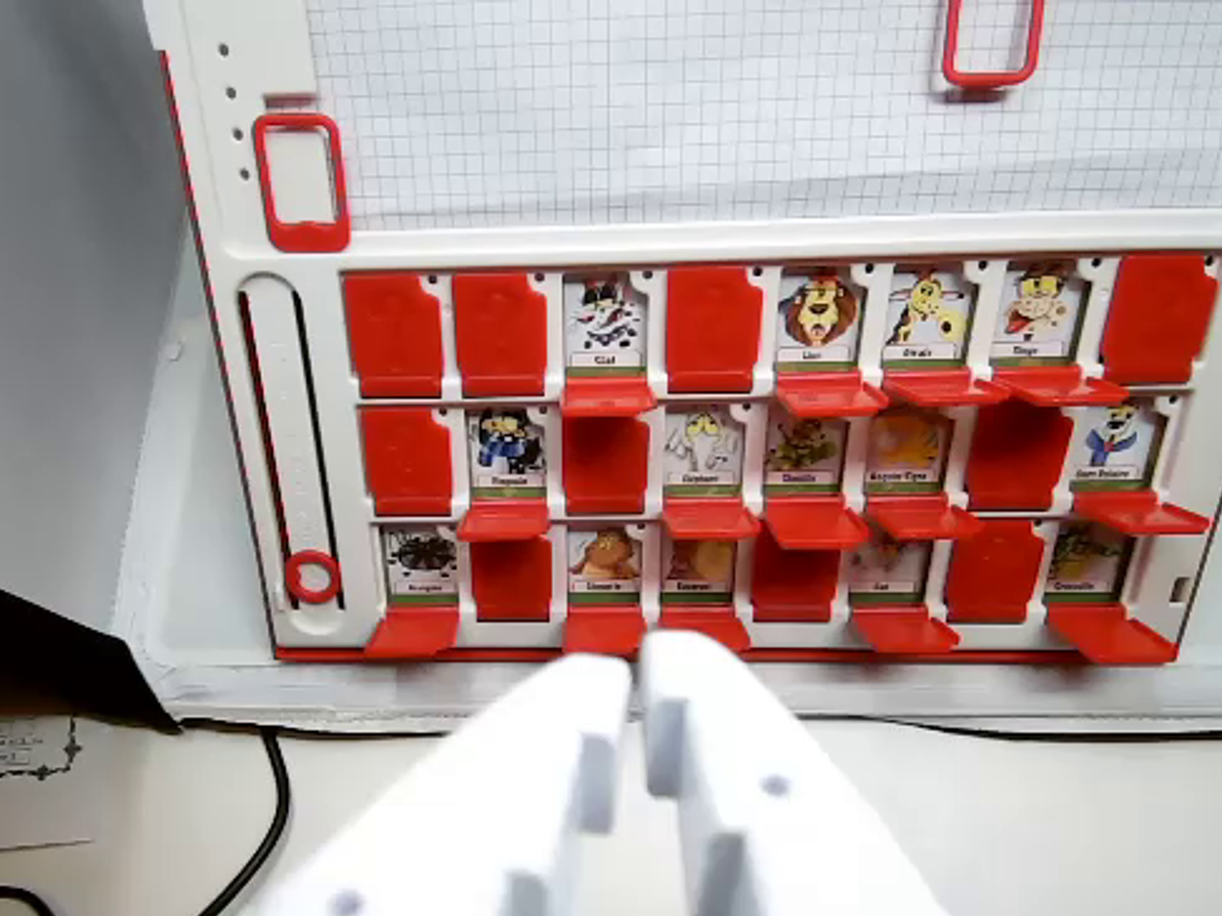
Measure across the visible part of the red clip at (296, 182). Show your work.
True size ≈ 2.3 cm
Opposite edges: (262, 187), (342, 177)
Size in the image = √((342 - 262)² + (187 - 177)²) = 81 px
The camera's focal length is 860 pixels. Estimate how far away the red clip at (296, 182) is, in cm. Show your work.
Distance from the camera = focal length · true size / size in the image = 860 · 2.3 / 81 = 24.4 cm
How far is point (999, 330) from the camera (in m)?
0.259
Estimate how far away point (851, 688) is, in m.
0.304
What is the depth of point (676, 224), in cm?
24.5
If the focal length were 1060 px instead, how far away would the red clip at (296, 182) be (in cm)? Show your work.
Distance from the camera = focal length · true size / size in the image = 1060 · 2.3 / 81 = 30.1 cm
